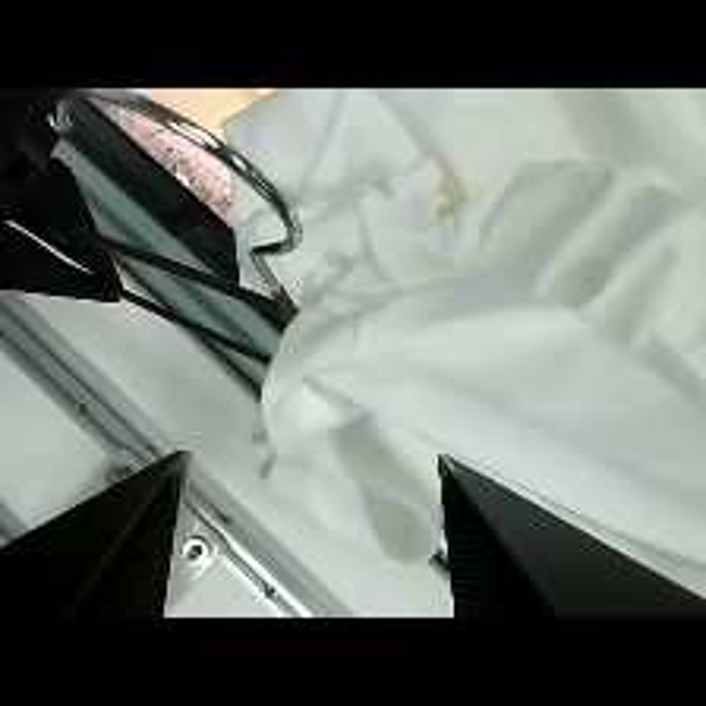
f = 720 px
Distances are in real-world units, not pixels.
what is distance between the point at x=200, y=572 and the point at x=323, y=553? 0.096 metres
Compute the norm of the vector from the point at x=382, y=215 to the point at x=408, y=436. 0.146 metres
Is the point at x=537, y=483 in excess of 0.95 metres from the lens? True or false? false
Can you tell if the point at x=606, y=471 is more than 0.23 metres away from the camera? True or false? true
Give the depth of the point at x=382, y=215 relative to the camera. 0.466 metres
